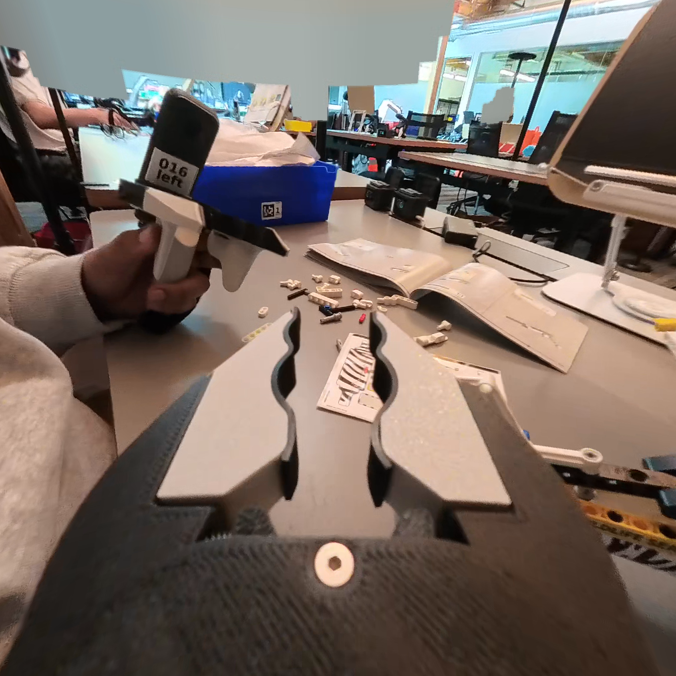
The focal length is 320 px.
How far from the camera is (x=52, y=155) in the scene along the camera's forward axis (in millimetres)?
1706

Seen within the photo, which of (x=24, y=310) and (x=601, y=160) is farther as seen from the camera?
(x=601, y=160)

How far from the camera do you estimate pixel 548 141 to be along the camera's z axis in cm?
225.1

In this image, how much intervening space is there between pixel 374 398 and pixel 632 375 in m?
0.264

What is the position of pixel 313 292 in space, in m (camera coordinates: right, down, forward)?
(-0.029, -0.053, 0.382)

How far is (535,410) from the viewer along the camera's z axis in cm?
26.0

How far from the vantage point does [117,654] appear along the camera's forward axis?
1.59 inches

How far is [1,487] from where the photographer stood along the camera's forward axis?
126 mm

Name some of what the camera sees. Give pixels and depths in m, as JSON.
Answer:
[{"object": "blue bin", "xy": [268, 194], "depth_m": 0.564}, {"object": "open instruction booklet", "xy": [451, 281], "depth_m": 0.387}, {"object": "monitor stand", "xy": [617, 302], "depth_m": 0.435}]

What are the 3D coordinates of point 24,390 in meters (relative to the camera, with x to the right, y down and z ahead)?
(-0.163, 0.028, 0.167)

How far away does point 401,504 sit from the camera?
73mm

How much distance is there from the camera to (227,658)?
40mm

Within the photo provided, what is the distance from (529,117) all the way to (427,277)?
3.256 m

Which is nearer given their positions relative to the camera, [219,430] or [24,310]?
[219,430]

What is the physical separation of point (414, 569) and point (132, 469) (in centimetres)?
5.9

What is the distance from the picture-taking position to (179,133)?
28.0cm

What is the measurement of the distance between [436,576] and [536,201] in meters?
2.054
